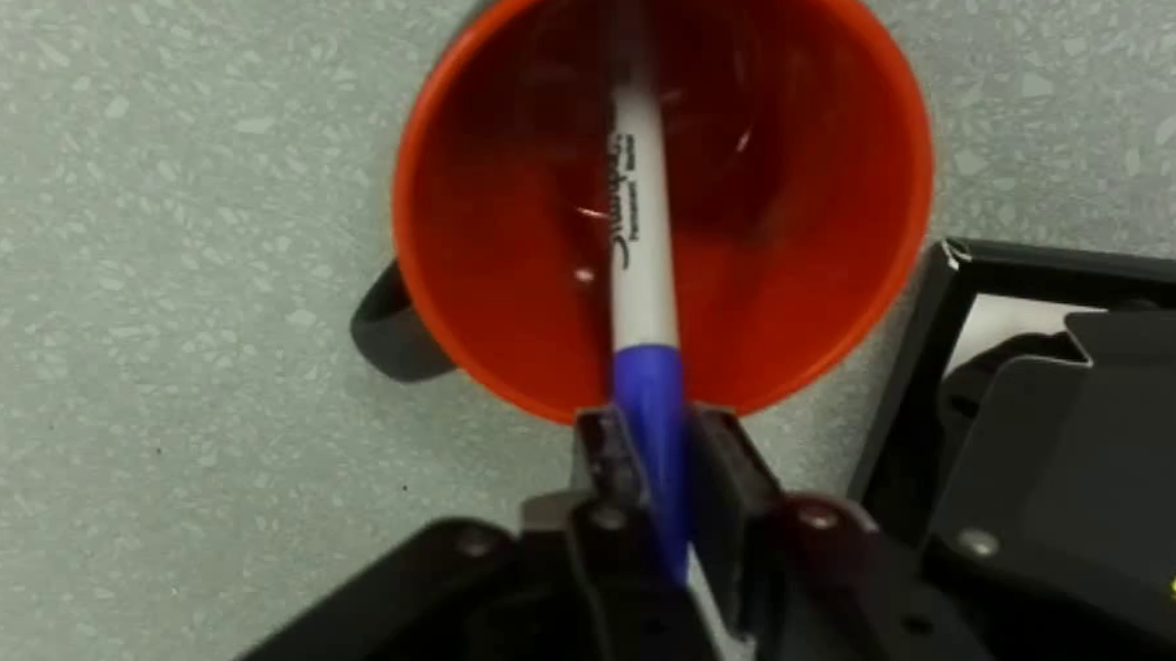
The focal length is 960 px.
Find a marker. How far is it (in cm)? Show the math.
Location: (646, 276)
Endpoints: (611, 324), (676, 318)
Apparent span = √((676 − 611)² + (324 − 318)²) = 65 px
Real span ≈ 1.2 cm
Distance = focal length × real span / apparent span = 960 × 1.2 / 65 = 17.7 cm
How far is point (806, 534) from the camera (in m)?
0.12
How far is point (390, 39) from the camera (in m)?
0.23
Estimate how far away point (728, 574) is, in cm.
14.0
